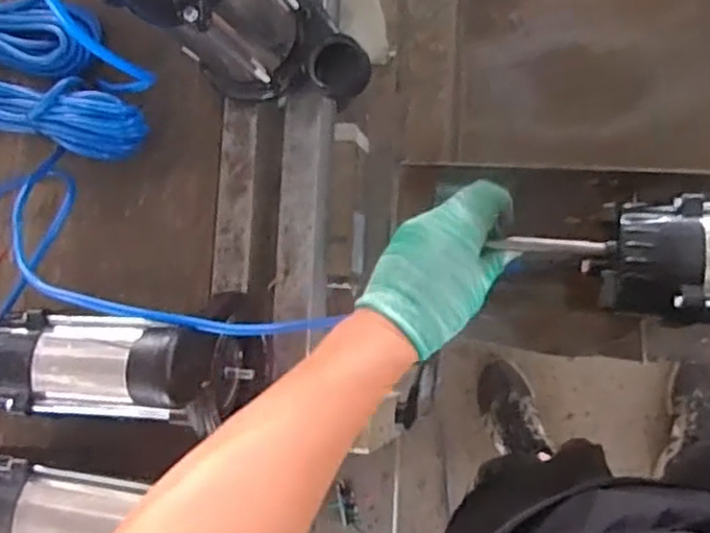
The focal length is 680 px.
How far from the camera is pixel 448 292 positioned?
48.5cm

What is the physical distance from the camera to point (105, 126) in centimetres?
63.3

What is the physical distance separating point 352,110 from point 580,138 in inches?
29.22

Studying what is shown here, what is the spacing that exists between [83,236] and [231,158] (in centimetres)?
16.7

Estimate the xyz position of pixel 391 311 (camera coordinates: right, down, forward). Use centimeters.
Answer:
(2.8, 3.0, 48.8)

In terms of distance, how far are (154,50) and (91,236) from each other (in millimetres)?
192

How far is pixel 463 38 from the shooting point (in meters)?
0.750

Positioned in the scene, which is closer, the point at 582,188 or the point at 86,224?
the point at 582,188

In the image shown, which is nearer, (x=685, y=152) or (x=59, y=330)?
(x=59, y=330)

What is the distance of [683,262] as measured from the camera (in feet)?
1.553

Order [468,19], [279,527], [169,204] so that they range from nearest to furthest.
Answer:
[279,527]
[169,204]
[468,19]

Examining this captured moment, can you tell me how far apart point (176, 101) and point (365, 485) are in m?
0.945

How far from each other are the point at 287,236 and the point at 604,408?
0.899 m

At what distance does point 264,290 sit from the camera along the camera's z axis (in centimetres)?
66.0

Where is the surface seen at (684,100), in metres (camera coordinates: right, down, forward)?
(0.377, -0.190, 0.742)

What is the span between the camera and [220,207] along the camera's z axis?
654 mm

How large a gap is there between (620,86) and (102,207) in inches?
22.77

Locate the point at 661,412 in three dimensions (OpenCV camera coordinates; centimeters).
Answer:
(58.3, 27.2, 128.7)

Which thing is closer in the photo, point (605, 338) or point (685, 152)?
point (605, 338)

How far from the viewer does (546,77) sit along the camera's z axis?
76.2 centimetres

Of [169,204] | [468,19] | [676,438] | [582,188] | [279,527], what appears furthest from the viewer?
[676,438]

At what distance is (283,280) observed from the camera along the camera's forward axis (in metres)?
0.634

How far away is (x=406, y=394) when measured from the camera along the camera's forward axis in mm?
864
